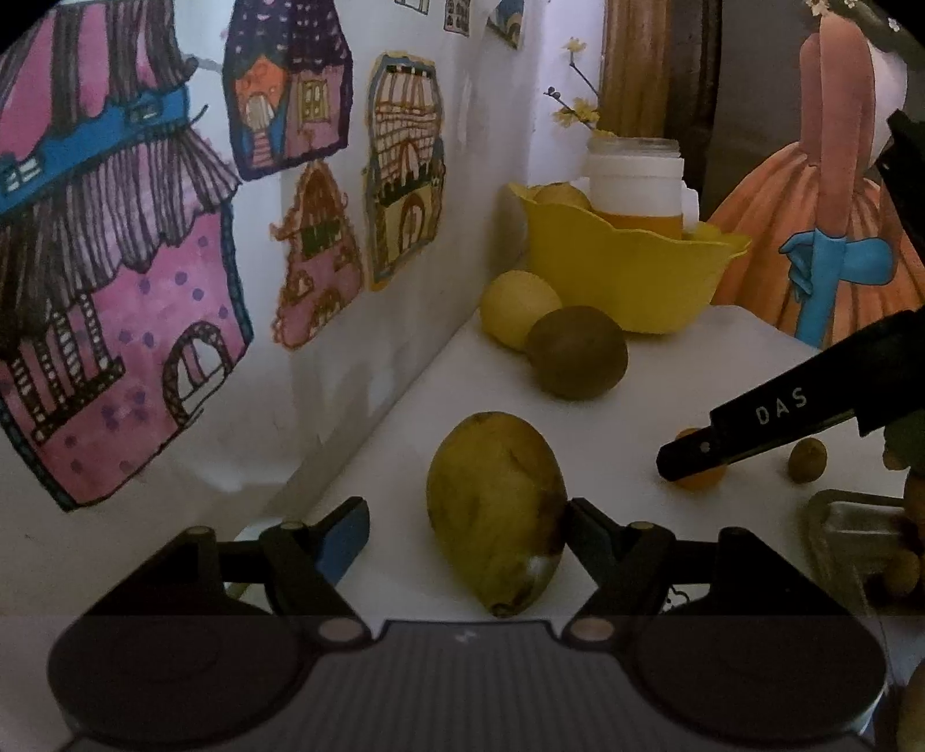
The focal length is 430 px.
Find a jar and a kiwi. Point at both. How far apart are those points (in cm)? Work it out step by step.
Jar: at (637, 176), depth ≈ 26.8 cm
Kiwi: at (576, 348), depth ≈ 23.5 cm
Difference in the image plane ≈ 15.2 cm
Depth difference = 26.8 - 23.5 = 3.3 cm
Straight-line distance = sqrt(difference in the image plane^2 + depth difference^2) = sqrt(15.2^2 + 3.3^2) = 15.6 cm
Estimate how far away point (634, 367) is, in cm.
29.5
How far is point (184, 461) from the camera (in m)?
0.094
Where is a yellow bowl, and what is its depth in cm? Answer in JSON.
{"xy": [653, 283], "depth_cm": 27.8}
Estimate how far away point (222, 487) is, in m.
0.108
